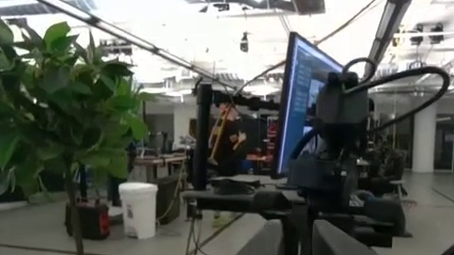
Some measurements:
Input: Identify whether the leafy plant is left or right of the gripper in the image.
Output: left
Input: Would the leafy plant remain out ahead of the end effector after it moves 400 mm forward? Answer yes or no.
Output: no
